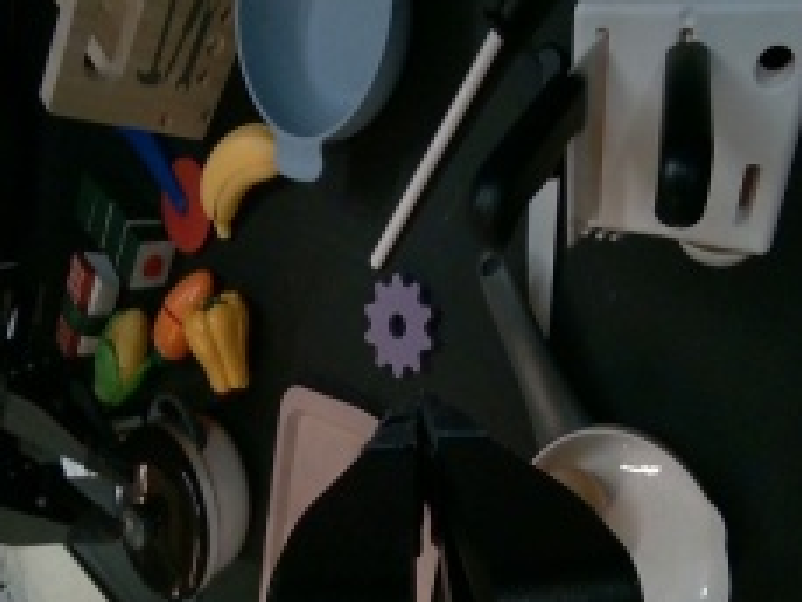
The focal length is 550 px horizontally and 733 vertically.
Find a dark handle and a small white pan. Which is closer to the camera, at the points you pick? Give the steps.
Dark handle: at (681, 134), depth ≈ 13.8 cm
Small white pan: at (628, 526), depth ≈ 31.4 cm
Comparison: 13.8 < 31.4
Closer to the camera: dark handle
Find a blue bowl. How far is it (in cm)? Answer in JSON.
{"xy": [323, 15], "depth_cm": 36.4}
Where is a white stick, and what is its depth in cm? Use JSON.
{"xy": [457, 113], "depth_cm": 32.8}
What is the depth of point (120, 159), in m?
0.505
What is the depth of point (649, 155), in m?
0.188
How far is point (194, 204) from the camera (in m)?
0.453
